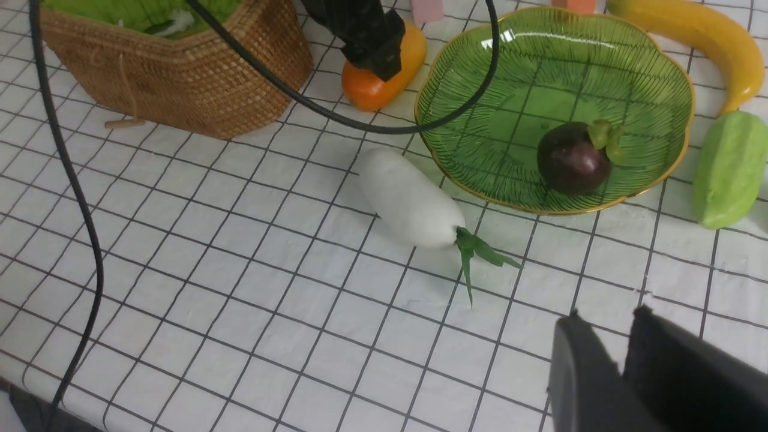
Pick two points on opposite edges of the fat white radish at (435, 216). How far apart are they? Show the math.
Actual span ≈ 5.2 cm
Endpoints: (411, 243), (452, 198)
Span in the image = √((452 - 411)² + (243 - 198)²) = 61 px
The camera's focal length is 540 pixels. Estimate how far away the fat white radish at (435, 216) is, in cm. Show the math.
Depth = focal length · actual span / span in the image = 540 · 5.2 / 61 = 46.0 cm
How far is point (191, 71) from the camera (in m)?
0.500
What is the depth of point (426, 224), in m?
0.449
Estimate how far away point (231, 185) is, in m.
0.559
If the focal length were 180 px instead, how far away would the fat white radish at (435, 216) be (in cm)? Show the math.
Depth = focal length · actual span / span in the image = 180 · 5.2 / 61 = 15.3 cm
